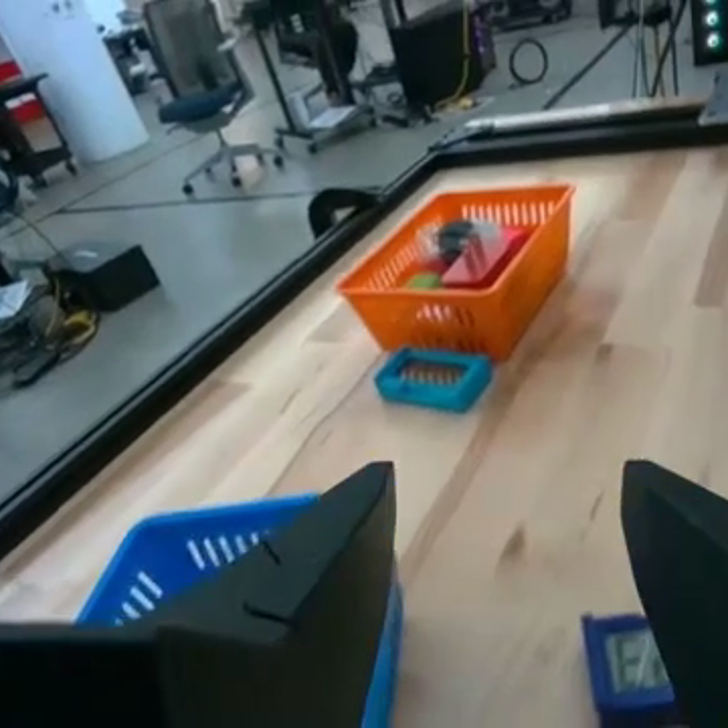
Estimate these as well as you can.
Input: Vertically, in the tool's frame, how far is it from the tool tip's line to the blue basket @ column 178, row 544?
A) 10 centimetres up
B) 10 centimetres down
Output: B
Input: What's the approach-axis offset to the blue basket @ column 178, row 544 from the fingertips?
A) 13 centimetres
B) 8 centimetres
Output: A
Input: Need the left-right offset of the blue basket @ column 178, row 544 wrt the fingertips.
A) 12 centimetres to the right
B) 12 centimetres to the left
Output: B
